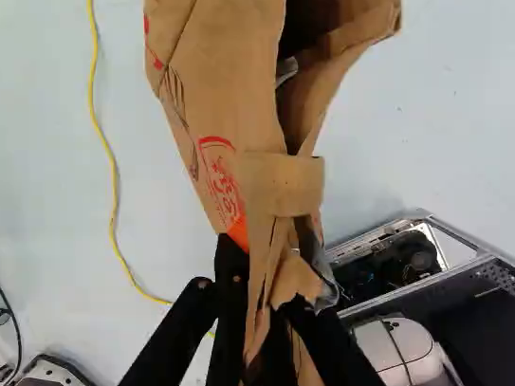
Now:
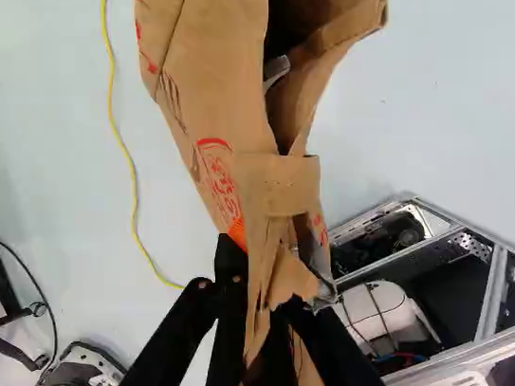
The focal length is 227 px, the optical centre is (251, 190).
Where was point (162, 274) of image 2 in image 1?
[141, 286]
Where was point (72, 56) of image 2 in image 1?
[52, 35]
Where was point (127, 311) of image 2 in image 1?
[100, 325]
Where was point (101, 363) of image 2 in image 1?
[68, 380]
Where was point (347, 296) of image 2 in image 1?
[361, 335]
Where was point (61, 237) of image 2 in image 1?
[28, 239]
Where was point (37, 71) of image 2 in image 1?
[11, 50]
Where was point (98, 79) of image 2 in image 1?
[79, 62]
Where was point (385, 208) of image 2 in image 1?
[394, 225]
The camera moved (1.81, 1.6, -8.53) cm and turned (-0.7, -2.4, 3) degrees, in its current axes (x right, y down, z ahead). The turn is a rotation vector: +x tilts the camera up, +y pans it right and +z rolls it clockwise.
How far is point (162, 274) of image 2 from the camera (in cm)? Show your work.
Match in image 1: (141, 286)
Lens distortion: small
Corrected for the turn = (141, 286) rotated by (0.7, 2.4, -3) degrees = (158, 286)
Parallax in y = 286 − 274 = 12 px
Pixels from centre = 286 − 190 = 96 px
Depth = (focal length × move down − pixels from centre × move ahead) / parallax = (227 × 1.6 − 96 × (-8.53)) / 12 = (363.2 − (-818.88)) / 12 = 1182.08 / 12 = 98.5 cm
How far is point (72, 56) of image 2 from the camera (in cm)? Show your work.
Match in image 1: (52, 35)
Lens distortion: too large to triangulate
Depth by eye ≈ 81.5 cm
